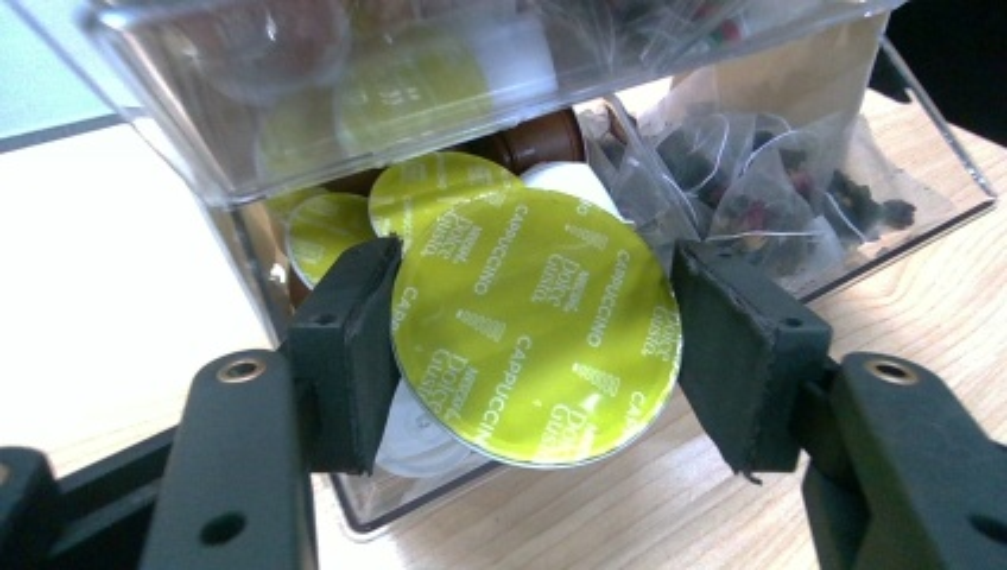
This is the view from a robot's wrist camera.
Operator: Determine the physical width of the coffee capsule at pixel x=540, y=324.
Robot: Around 5 centimeters across.
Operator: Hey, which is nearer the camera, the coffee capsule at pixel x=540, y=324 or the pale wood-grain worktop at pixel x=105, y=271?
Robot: The coffee capsule is nearer the lens.
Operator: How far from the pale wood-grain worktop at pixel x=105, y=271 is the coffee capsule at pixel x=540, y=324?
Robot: 31 centimeters or so.
